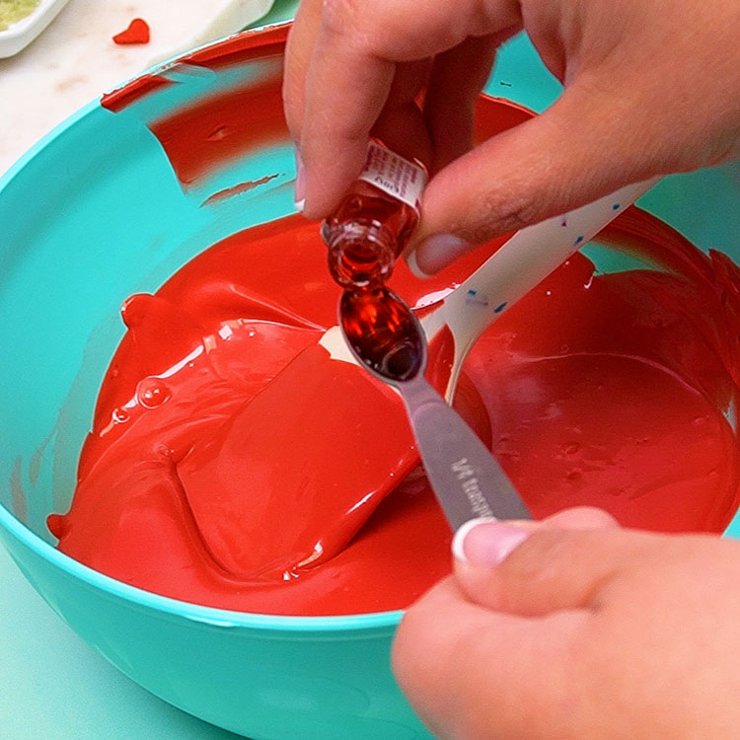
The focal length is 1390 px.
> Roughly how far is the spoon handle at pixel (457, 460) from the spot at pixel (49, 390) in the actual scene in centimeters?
around 19.1 cm
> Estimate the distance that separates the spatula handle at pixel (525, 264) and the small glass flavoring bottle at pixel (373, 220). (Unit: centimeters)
around 8.6 cm
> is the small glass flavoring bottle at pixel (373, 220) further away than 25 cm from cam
yes
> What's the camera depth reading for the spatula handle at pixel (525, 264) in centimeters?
around 43.7 cm
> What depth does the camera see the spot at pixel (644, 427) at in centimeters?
around 45.6 cm
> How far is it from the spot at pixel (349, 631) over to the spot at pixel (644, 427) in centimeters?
around 17.8 cm
